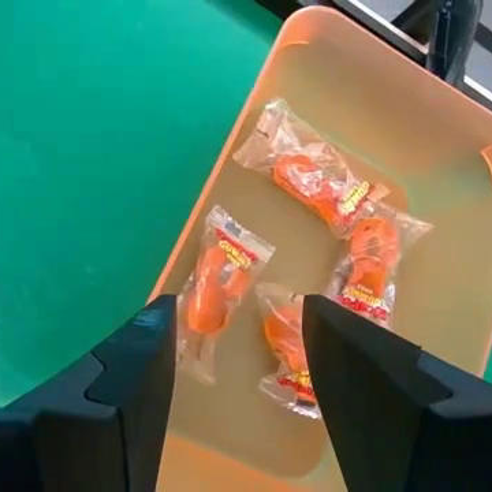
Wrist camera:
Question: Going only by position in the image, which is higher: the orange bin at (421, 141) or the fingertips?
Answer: The orange bin at (421, 141)

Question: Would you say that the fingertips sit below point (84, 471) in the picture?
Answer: No

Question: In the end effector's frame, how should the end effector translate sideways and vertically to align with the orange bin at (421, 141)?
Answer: 9cm right, 3cm up

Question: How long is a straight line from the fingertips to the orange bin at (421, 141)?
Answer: Approx. 16cm

